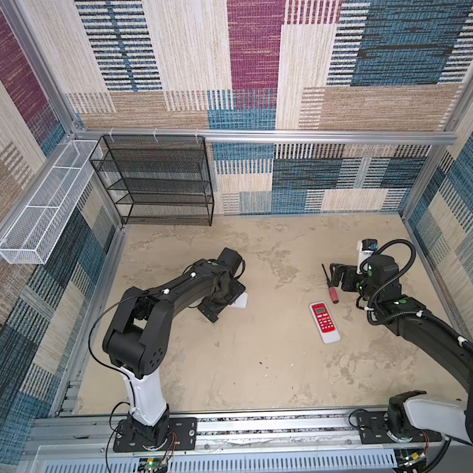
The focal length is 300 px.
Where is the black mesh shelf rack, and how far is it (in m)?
(150, 179), 1.125 m
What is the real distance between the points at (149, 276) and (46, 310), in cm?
31.6
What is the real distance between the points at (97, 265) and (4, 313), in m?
0.429
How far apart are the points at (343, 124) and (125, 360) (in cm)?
91.2
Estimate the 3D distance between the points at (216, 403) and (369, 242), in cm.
58.8
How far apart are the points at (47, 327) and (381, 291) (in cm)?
88.2
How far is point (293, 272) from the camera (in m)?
1.060
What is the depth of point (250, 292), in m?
0.994
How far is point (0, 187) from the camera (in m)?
0.682
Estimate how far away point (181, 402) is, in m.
0.802
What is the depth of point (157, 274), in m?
1.063
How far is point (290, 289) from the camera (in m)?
1.022
